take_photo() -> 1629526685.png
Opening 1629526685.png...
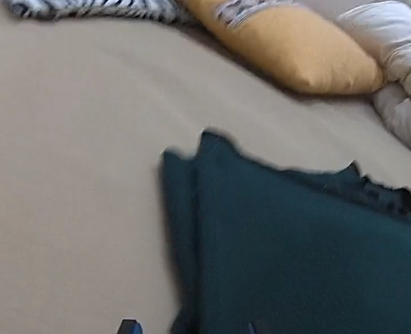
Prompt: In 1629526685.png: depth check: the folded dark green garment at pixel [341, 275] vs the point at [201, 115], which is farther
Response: the point at [201, 115]

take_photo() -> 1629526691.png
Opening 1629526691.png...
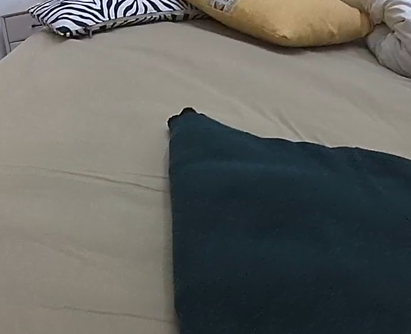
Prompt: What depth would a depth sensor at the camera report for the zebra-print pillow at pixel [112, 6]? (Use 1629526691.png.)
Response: ~73.3 centimetres

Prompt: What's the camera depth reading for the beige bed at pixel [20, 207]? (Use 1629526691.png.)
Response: ~28.6 centimetres

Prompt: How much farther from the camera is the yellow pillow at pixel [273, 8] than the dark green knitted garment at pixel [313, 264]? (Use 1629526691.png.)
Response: ~44.0 centimetres

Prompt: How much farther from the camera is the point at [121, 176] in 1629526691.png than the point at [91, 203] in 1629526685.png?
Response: 9.7 centimetres

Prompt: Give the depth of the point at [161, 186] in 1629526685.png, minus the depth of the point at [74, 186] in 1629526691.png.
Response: -4.7 centimetres

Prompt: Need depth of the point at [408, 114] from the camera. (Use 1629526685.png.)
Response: ~61.1 centimetres

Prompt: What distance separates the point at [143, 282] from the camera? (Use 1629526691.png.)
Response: ~23.0 centimetres

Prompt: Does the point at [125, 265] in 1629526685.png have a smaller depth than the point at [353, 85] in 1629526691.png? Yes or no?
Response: yes

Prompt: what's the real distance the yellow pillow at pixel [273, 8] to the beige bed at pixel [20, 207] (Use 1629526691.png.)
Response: ~60.2 centimetres

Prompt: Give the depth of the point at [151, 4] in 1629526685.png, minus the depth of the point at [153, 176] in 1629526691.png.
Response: 29.6 centimetres

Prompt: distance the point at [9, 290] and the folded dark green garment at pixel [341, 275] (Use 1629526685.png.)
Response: ~22.4 centimetres

